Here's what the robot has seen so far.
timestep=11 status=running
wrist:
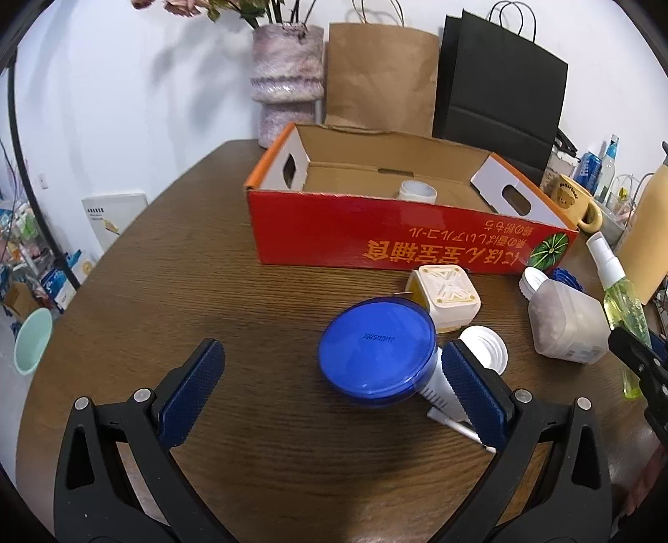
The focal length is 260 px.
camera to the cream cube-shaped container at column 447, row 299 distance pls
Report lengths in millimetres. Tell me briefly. Depth: 152 millimeters.
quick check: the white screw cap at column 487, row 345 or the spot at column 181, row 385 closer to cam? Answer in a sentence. The nearer one is the spot at column 181, row 385.
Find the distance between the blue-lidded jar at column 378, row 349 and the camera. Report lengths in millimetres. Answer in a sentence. The camera is 126 millimeters from the blue-lidded jar at column 378, row 349.
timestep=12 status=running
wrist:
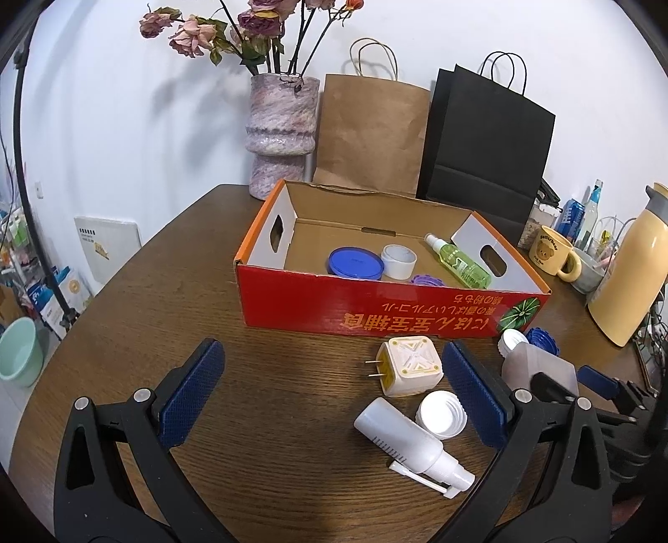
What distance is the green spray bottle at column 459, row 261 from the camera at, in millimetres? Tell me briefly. Looks like 321 millimeters.
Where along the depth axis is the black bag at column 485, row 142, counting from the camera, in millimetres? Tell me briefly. Maybe 366 millimeters.
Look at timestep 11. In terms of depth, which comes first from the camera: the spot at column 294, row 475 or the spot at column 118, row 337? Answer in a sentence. The spot at column 294, row 475 is closer to the camera.
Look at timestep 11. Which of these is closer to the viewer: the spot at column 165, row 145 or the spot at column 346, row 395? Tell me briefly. Going with the spot at column 346, row 395.
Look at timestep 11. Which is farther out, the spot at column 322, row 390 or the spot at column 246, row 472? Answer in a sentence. The farther one is the spot at column 322, row 390.
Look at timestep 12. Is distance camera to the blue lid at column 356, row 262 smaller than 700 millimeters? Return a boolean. true
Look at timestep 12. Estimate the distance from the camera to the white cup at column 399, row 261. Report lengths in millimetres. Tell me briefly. 298 millimeters or so.
